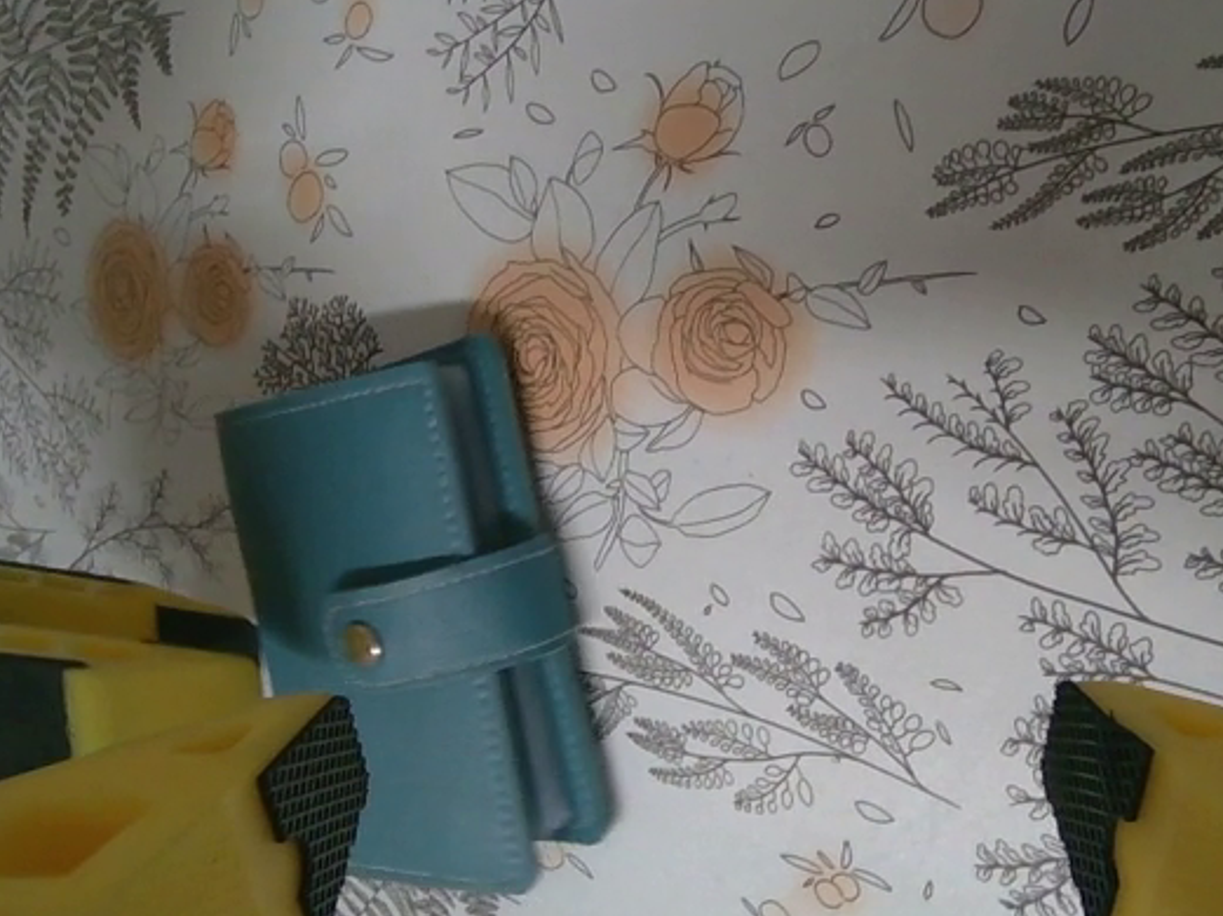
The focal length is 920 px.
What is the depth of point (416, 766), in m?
0.182
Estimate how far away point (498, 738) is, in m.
0.170
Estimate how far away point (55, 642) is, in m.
0.156
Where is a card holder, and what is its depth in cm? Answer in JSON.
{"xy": [381, 522], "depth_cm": 17.9}
